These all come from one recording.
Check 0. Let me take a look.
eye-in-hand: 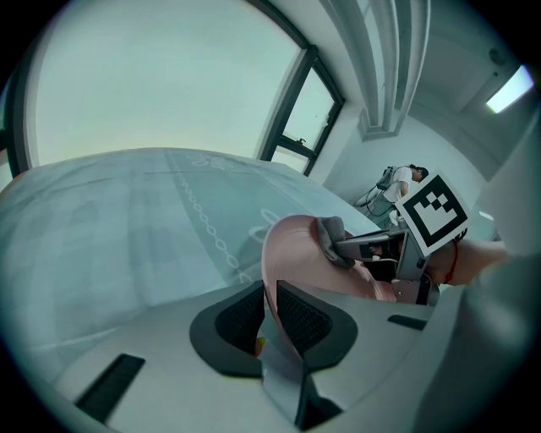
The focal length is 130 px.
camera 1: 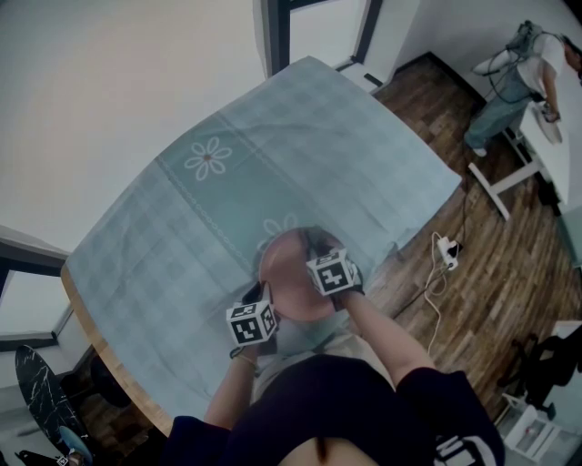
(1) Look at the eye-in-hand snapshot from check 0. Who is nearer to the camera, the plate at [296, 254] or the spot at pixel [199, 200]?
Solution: The plate at [296, 254]
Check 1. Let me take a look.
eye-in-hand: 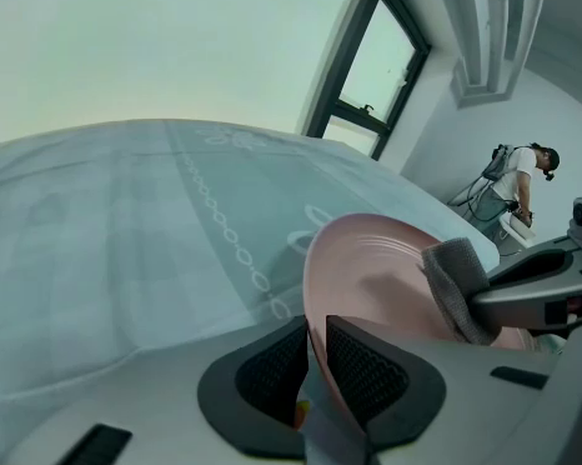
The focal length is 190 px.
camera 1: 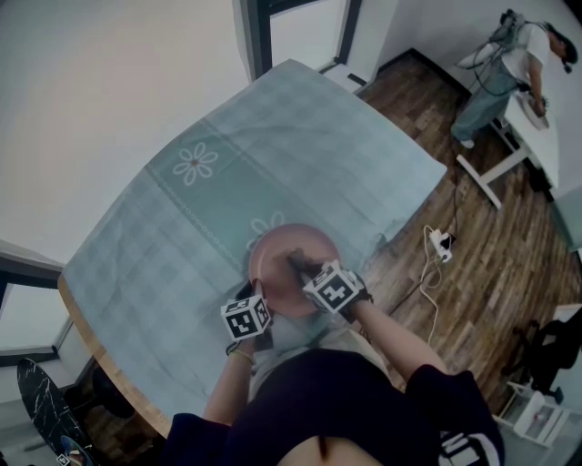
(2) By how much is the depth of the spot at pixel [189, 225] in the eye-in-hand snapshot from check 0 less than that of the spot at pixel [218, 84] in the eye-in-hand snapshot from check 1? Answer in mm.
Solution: 522 mm
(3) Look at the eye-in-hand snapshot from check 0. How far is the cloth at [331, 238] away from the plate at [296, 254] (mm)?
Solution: About 85 mm
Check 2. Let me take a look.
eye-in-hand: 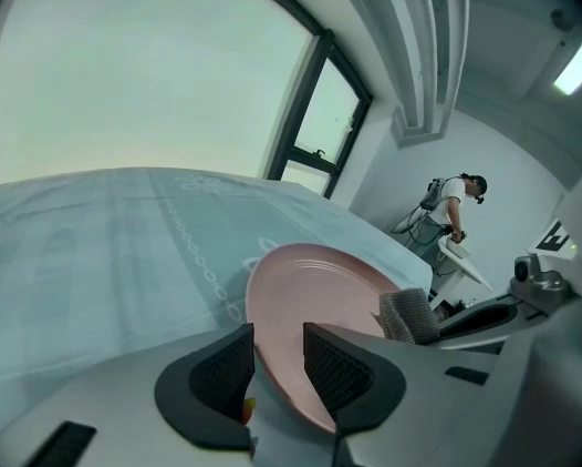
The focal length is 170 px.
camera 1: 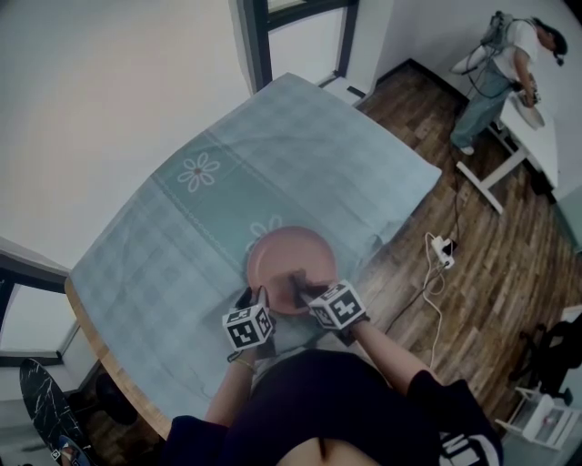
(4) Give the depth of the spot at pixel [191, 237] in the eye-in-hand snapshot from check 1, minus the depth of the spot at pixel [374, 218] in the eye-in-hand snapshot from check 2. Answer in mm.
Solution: -2352 mm
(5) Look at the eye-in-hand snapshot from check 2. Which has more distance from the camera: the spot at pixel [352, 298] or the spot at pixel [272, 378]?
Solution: The spot at pixel [352, 298]
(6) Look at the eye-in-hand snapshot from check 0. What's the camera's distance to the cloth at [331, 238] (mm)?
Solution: About 212 mm
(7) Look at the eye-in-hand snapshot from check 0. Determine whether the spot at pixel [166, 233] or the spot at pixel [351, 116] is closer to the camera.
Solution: The spot at pixel [166, 233]
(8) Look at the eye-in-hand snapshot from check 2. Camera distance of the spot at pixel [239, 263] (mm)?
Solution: About 217 mm
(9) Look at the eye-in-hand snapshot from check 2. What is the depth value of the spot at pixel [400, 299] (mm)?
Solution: About 119 mm
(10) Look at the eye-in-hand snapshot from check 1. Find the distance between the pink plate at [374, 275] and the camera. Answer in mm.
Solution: About 164 mm
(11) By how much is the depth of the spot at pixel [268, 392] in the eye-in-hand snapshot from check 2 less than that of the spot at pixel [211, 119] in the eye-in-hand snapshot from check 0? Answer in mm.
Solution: 580 mm
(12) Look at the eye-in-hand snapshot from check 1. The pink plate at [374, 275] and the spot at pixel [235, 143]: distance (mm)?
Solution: About 381 mm
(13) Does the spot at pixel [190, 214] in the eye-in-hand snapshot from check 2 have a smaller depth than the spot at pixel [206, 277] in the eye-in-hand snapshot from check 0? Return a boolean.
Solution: False
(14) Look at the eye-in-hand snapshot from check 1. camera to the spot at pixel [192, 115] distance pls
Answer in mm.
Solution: About 717 mm
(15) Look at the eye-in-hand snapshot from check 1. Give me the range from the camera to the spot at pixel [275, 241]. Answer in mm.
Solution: About 186 mm
